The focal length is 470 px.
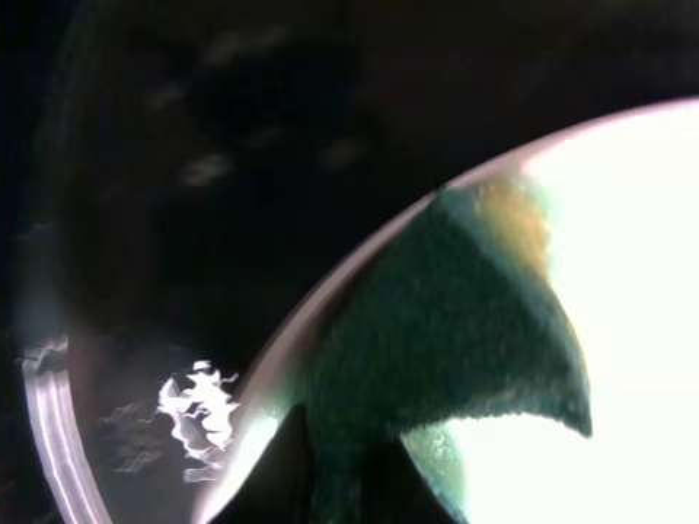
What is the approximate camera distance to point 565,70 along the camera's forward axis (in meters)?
0.087

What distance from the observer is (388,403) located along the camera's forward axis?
0.085m

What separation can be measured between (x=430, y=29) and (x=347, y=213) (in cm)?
3.6

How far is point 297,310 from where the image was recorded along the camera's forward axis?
0.092m

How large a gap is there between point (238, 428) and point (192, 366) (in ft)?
0.054

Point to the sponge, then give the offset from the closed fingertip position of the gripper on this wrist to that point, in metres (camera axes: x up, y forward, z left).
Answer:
(450, 335), offset (0.020, -0.003, -0.023)

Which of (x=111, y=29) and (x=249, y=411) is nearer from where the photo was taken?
(x=111, y=29)

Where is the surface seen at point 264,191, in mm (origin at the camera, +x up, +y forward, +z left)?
(13, 89, 16)

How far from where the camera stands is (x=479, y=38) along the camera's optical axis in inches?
3.37

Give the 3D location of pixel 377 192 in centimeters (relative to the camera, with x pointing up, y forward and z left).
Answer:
(1.3, 8.9, -0.5)

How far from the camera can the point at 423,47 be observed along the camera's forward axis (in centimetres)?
8.4

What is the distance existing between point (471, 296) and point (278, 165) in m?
0.044

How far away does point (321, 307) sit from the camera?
0.301 feet

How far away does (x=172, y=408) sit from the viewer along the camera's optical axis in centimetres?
9.7

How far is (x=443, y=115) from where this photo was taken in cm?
8.7

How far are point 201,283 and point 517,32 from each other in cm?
7.5
